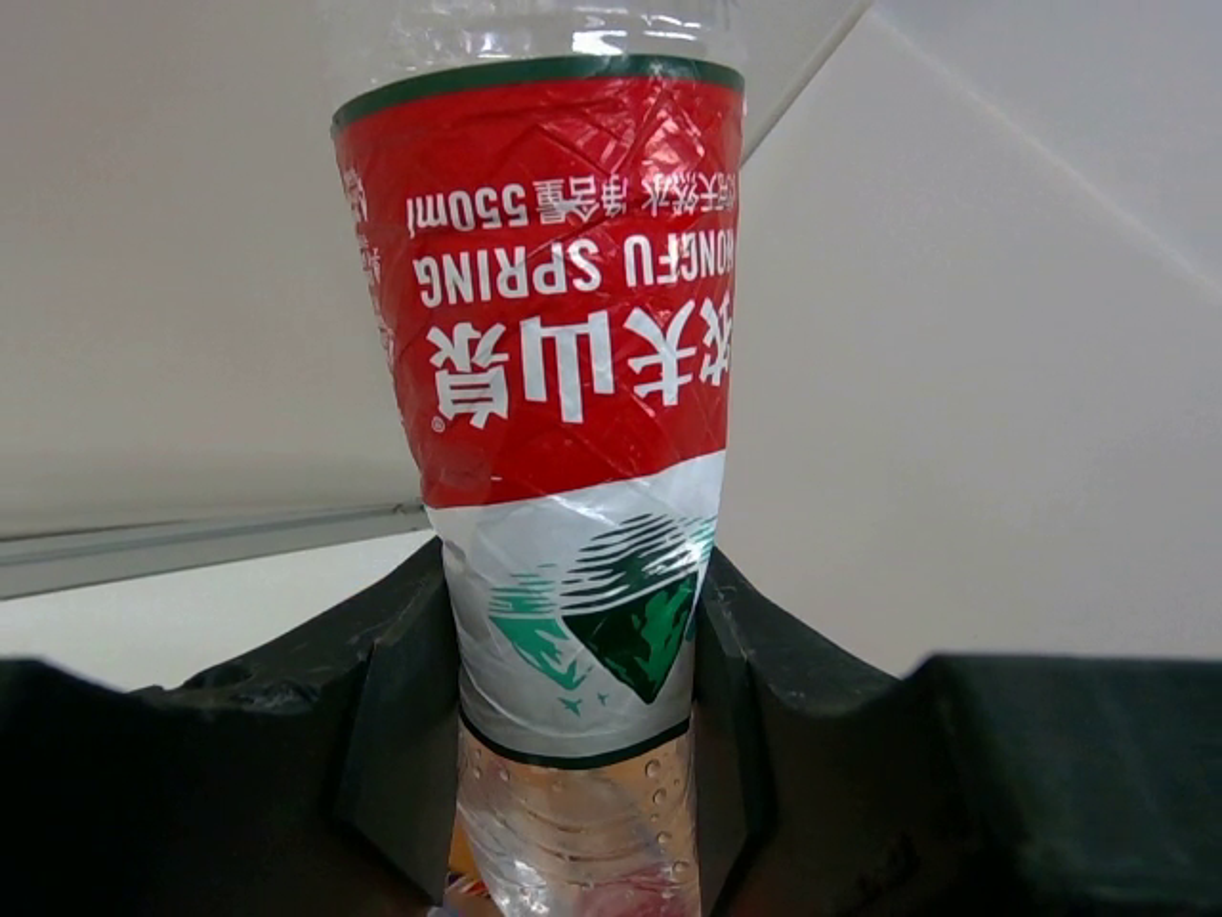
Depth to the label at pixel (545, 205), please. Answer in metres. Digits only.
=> 0.087
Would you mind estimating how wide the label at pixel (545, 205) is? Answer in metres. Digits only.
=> 0.046
